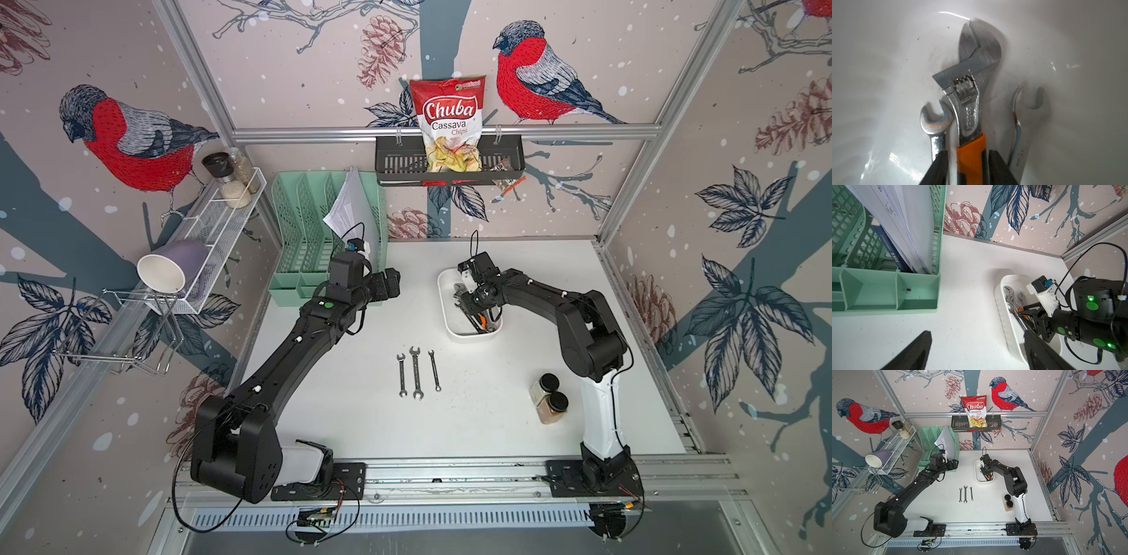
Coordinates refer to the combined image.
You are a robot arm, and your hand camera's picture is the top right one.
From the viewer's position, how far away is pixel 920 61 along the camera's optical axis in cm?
10.0

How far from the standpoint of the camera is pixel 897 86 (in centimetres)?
10.0

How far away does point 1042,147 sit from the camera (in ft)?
0.397

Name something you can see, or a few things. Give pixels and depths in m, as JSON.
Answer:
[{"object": "storage box", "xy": [861, 29], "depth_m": 0.091}]

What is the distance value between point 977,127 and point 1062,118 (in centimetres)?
7.6

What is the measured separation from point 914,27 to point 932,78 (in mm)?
42

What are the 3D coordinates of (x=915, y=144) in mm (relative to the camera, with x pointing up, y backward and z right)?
(-41, -107, -55)

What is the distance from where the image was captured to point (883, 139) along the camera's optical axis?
10.2 centimetres

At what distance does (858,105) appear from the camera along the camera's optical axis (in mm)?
96

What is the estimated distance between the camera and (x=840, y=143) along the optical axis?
97mm

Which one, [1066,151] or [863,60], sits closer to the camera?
[863,60]

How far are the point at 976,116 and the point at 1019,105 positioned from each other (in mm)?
37

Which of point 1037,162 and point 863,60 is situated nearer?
point 863,60

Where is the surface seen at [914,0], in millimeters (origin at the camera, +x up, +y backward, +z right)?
(69, -94, -53)

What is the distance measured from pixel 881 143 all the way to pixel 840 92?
50 millimetres

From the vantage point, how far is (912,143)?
0.106 metres

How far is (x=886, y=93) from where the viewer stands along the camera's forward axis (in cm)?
9.9
